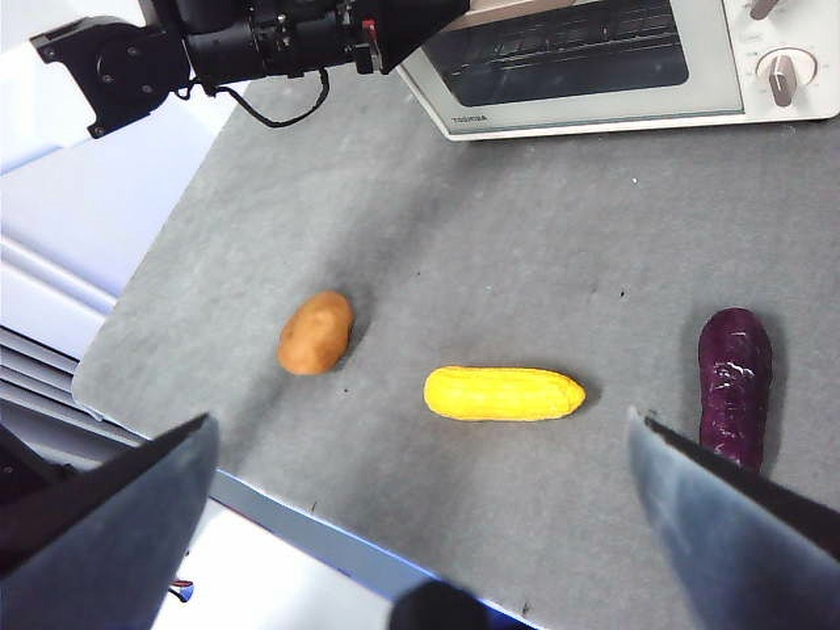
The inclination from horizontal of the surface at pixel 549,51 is 90°.
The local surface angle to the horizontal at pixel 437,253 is 0°.
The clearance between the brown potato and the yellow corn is 131mm.
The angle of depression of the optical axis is 47°.
